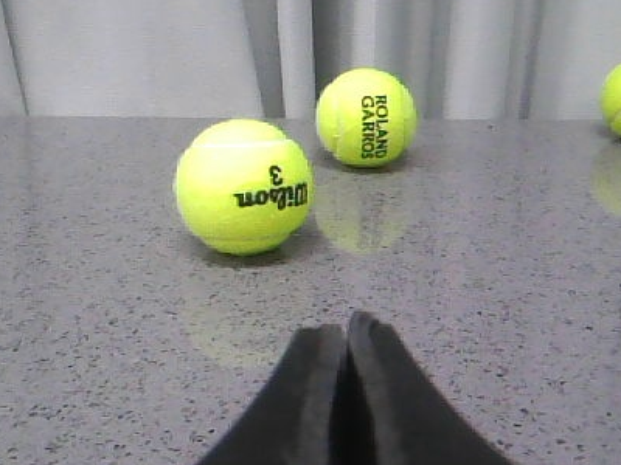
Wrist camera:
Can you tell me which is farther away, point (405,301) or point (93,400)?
point (405,301)

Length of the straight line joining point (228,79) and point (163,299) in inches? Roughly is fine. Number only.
13

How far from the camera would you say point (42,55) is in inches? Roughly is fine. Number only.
24

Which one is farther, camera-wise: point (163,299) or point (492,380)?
point (163,299)

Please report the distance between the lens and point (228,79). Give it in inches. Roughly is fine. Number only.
25

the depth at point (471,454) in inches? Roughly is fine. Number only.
3

